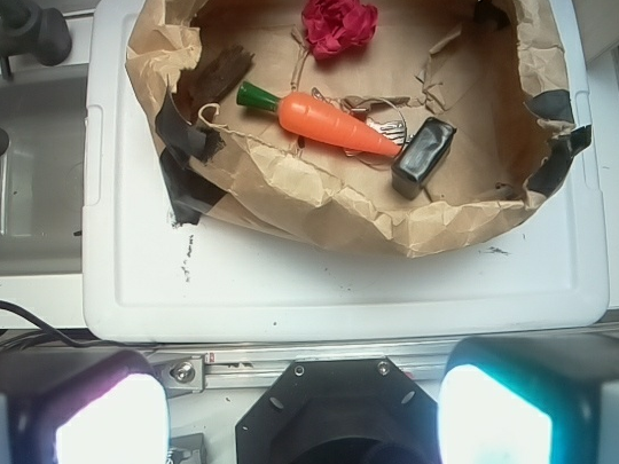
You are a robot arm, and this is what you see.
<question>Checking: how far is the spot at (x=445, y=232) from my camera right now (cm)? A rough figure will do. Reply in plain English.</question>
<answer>18 centimeters or so.</answer>
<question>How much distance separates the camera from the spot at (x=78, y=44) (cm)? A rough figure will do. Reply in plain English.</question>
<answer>32 centimeters from the camera.</answer>
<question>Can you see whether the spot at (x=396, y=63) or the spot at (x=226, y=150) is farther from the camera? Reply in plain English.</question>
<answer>Probably the spot at (x=396, y=63).</answer>
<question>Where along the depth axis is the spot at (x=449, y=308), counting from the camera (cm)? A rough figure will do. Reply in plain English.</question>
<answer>Around 28 centimeters.</answer>
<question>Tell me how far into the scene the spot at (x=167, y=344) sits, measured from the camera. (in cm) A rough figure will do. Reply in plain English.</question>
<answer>Looks like 28 centimeters.</answer>
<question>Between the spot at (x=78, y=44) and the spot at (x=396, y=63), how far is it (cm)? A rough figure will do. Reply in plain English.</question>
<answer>They're about 28 centimeters apart.</answer>
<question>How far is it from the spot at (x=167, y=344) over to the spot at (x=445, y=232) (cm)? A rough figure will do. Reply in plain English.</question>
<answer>The distance is about 22 centimeters.</answer>
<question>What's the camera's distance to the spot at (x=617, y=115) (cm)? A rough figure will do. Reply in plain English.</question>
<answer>30 centimeters or so.</answer>
